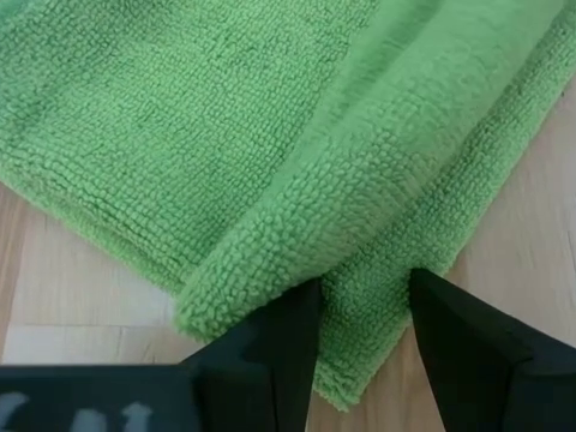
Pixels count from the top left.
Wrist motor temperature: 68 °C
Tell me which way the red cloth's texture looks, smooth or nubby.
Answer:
Nubby, but the cloth is green.
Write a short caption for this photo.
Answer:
Gripper at a folded green towel on wood
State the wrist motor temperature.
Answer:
68 °C
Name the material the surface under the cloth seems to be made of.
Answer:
Light-coloured wood, or a wood-look laminate
